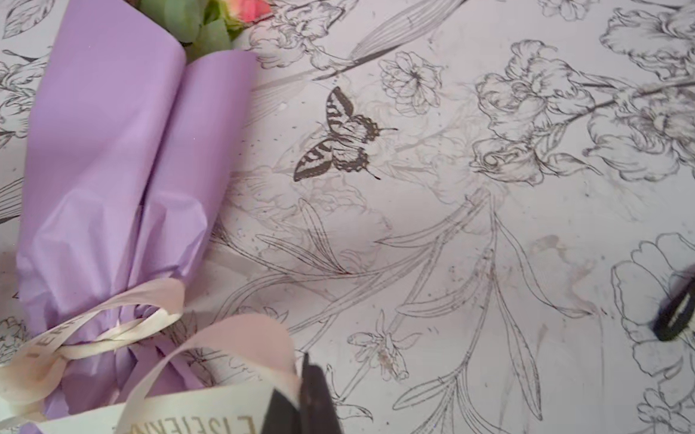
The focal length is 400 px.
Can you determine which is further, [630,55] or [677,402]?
[630,55]

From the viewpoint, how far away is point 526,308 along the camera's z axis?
289 mm

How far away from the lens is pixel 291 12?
374 mm

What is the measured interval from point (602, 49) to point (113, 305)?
16.74 inches

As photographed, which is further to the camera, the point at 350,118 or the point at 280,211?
the point at 350,118

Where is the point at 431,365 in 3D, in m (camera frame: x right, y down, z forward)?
(0.050, 0.084, 0.274)

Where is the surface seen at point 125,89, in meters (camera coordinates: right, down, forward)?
(-0.142, -0.076, 0.234)

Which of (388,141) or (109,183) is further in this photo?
(388,141)

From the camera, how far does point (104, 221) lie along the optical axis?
22.5cm

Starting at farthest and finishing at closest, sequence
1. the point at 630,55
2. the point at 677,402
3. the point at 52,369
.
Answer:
the point at 630,55 > the point at 677,402 > the point at 52,369

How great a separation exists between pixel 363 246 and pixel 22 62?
365mm

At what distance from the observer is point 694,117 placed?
0.347 meters

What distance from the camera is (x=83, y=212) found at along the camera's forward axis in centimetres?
22.3

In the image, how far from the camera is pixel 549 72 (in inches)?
14.10

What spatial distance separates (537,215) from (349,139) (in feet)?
0.480

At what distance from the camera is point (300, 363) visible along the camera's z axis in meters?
0.269

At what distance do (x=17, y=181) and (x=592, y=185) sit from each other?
1.479ft

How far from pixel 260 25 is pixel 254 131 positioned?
114 millimetres

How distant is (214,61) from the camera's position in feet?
0.873

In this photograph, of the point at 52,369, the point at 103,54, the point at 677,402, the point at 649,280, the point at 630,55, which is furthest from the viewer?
the point at 630,55

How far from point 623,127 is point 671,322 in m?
0.138

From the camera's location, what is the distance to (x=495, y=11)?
381mm

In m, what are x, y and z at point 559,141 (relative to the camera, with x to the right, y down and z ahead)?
(0.163, -0.058, 0.334)
